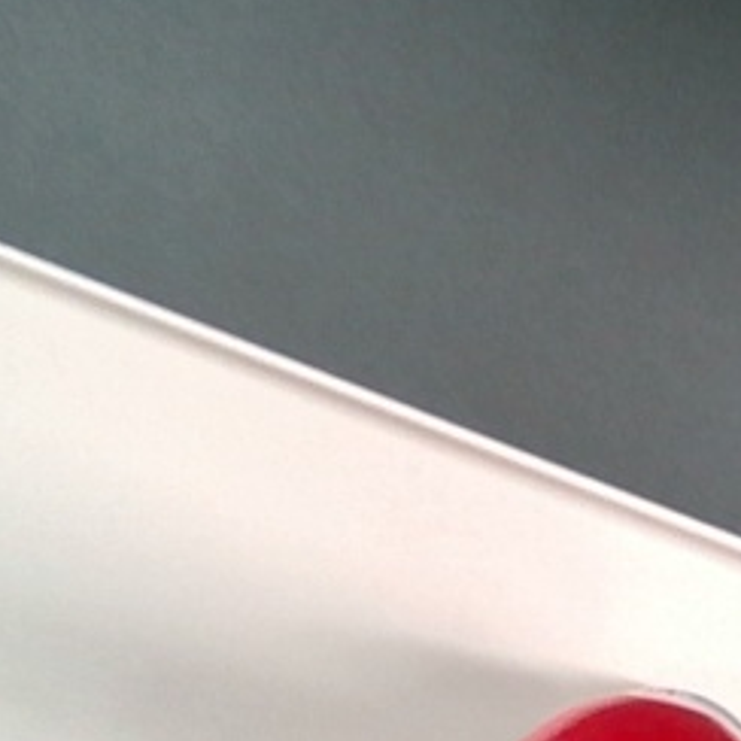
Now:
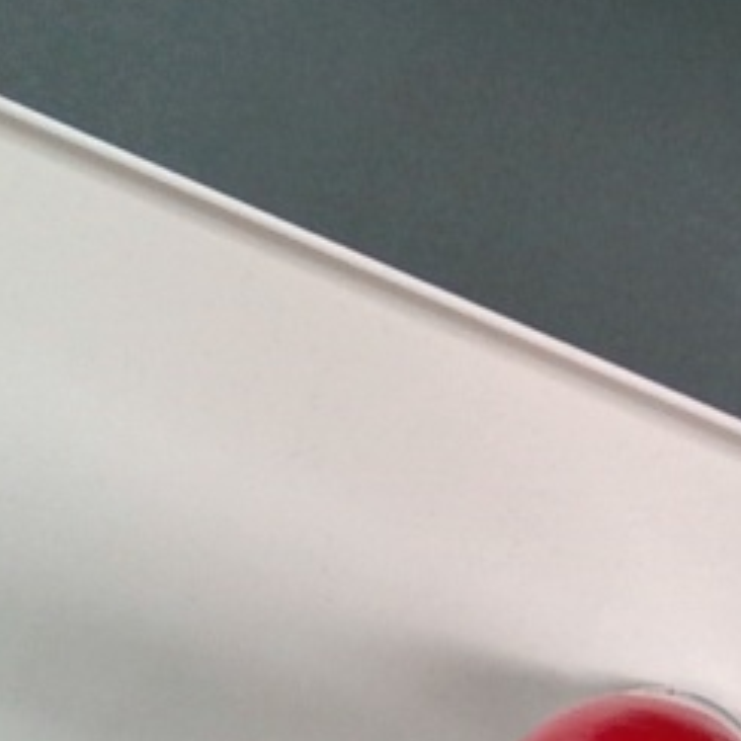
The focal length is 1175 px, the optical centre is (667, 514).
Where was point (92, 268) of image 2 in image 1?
[269, 465]
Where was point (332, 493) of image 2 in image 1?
[493, 661]
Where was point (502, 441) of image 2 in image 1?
[647, 609]
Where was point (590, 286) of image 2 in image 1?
[723, 464]
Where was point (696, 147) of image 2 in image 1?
out of view
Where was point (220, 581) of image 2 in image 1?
out of view
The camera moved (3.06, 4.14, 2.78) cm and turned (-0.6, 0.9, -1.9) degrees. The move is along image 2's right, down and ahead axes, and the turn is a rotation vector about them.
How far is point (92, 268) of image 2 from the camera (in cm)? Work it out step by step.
In image 1: (269, 465)
Lens distortion: small
Corrected for the turn = (269, 465) rotated by (0.6, -0.9, 1.9) degrees = (250, 439)
Shift in y = 439 - 268 = 171 px
Pixels from centre = 439 - 514 = -75 px
Depth = (focal length × move down - pixels from centre × move ahead) / shift = (1175 × 4.14 - (-75) × 2.78) / 171 = (4864.5 - (-208.5)) / 171 = 5073 / 171 = 29.7 cm
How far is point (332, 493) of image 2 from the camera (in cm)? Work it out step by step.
In image 1: (493, 661)
Lens distortion: small
Corrected for the turn = (493, 661) rotated by (0.6, -0.9, 1.9) degrees = (470, 643)
Shift in y = 643 - 493 = 150 px
Pixels from centre = 643 - 514 = 129 px
Depth = (focal length × move down - pixels from centre × move ahead) / shift = (1175 × 4.14 - 129 × 2.78) / 150 = (4864.5 - 358.62) / 150 = 4505.88 / 150 = 30.0 cm
